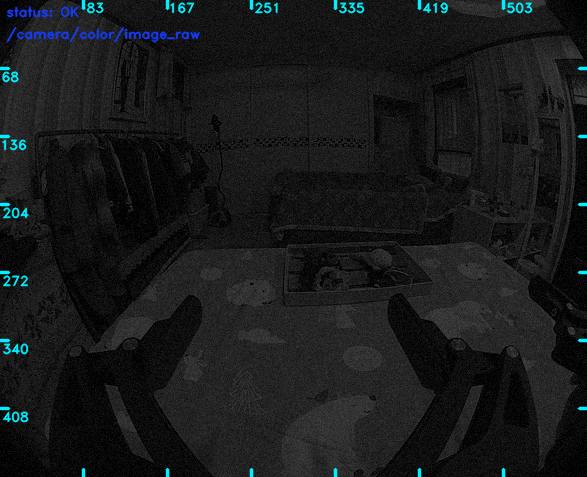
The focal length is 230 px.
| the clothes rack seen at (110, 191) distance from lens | 4 ft |
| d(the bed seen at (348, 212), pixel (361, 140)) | 8 ft |
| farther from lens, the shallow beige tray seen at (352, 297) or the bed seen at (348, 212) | the bed |
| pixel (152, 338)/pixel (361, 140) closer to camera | pixel (152, 338) |
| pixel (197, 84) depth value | 10 ft |
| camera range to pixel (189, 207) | 9 ft |
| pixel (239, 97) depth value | 10 ft |
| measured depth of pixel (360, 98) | 10 ft |
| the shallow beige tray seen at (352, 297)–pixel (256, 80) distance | 12 ft |
